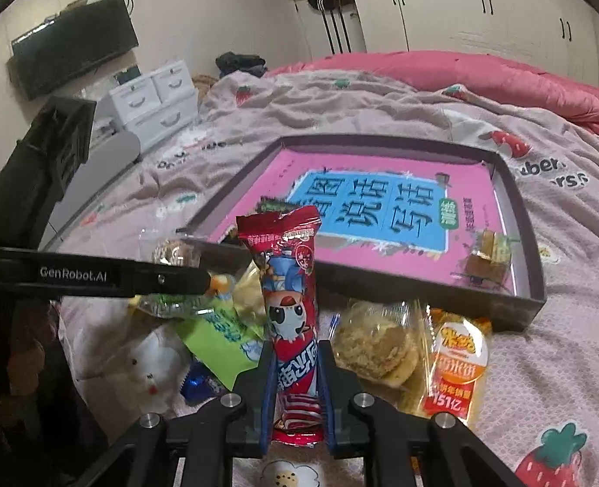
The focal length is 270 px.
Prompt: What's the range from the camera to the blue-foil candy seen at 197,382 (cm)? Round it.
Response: 15 cm

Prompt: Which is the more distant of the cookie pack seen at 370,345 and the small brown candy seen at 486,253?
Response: the small brown candy

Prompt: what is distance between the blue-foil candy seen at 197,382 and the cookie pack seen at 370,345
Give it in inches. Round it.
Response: 4 in

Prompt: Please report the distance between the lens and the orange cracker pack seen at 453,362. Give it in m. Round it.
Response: 0.11 m

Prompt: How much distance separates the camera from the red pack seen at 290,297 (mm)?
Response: 105 mm

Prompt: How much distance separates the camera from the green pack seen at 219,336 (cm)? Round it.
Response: 16 cm

